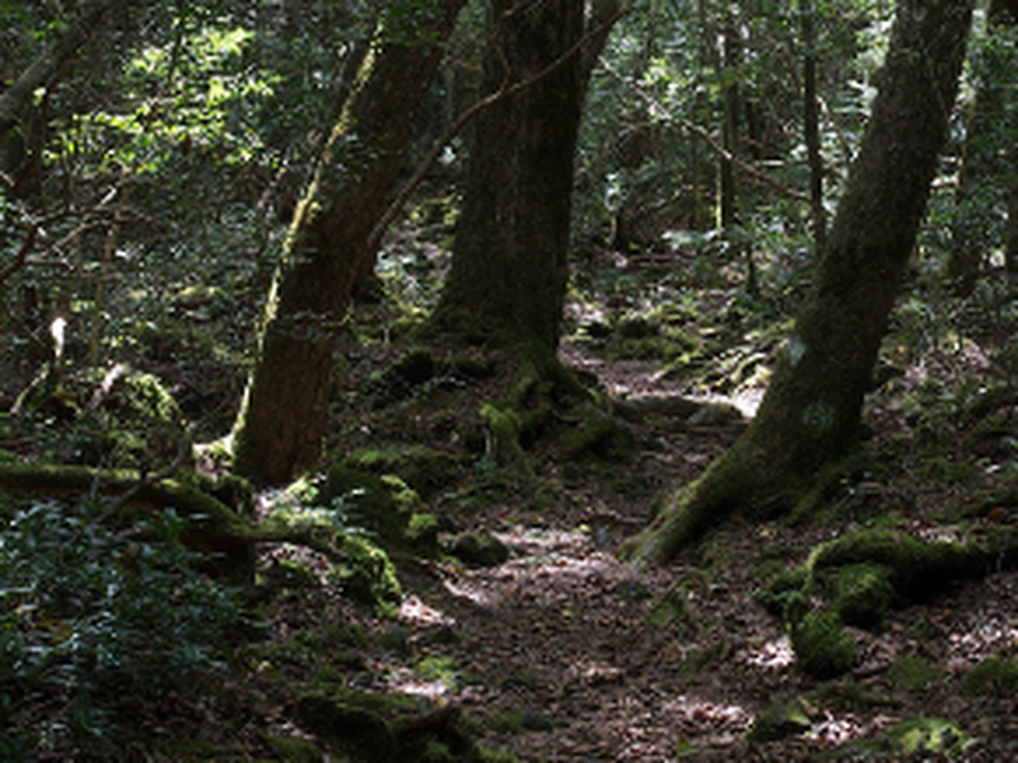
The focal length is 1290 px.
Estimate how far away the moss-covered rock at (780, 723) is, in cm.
654.7
